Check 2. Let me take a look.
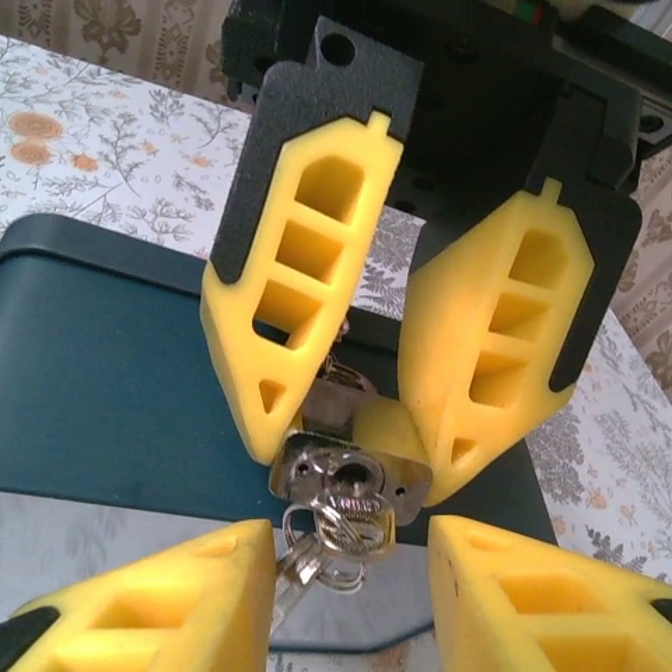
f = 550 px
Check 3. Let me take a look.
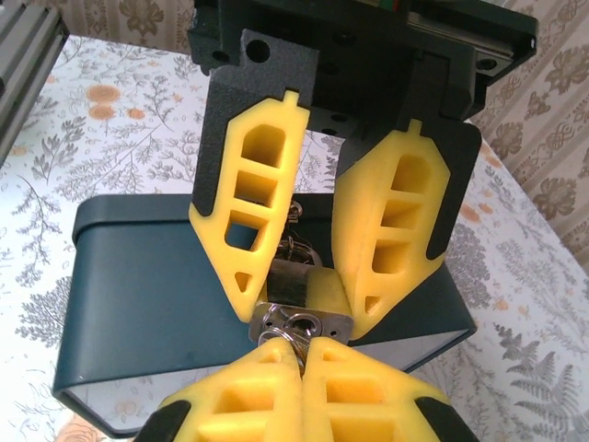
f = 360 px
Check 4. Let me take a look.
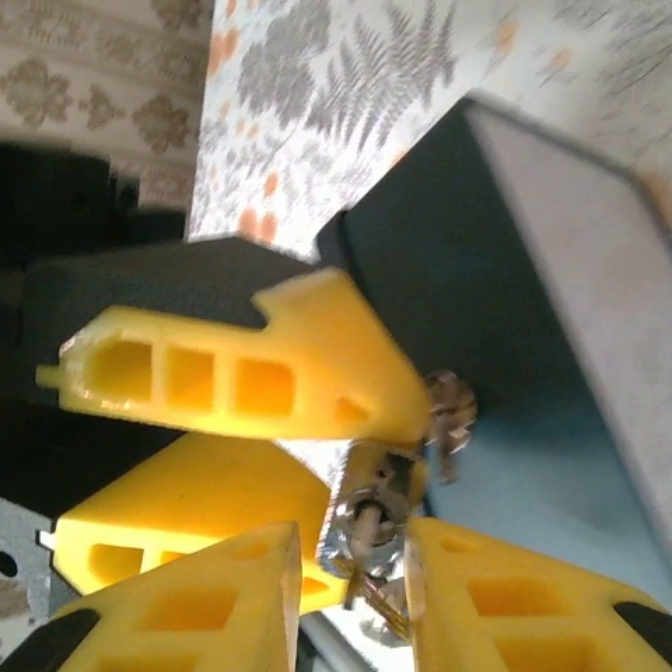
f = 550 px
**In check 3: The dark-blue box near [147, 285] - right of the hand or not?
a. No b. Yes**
a.

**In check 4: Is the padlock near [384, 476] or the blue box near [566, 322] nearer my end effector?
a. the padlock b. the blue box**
a.

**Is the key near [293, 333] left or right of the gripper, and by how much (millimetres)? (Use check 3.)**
2mm left

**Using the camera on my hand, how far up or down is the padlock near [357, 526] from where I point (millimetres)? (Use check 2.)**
1mm up

